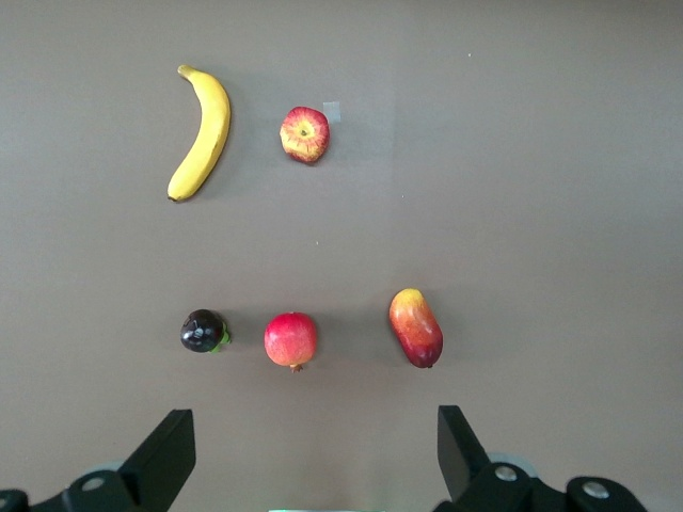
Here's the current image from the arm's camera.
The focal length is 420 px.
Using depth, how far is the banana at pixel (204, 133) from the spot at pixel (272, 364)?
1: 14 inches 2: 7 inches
1

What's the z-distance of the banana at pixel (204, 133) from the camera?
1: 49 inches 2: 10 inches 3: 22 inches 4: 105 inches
3

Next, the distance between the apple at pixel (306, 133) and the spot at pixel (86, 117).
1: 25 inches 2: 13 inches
2

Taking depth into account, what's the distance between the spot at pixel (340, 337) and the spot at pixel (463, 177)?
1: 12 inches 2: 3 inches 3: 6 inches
1

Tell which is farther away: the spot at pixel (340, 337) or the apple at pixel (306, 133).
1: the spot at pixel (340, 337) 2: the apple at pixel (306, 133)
1

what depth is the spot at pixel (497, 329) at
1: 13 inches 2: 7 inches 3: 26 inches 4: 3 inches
3

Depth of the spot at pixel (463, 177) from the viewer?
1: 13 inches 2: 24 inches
2

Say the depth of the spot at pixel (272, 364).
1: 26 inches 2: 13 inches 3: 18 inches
1

